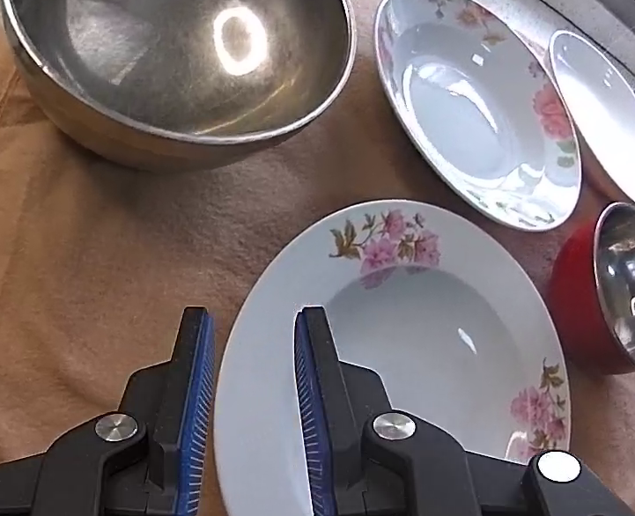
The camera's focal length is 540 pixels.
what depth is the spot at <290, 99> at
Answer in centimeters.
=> The spot at <290, 99> sits about 21.2 cm away.
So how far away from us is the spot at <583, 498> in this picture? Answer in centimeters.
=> I'd say 6.6 cm.
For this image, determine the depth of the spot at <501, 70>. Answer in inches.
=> I'd say 14.2 in.
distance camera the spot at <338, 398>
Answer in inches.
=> 3.6 in from the camera.
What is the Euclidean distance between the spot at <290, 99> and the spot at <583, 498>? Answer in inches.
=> Looks like 7.2 in.
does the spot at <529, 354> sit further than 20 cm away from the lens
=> yep
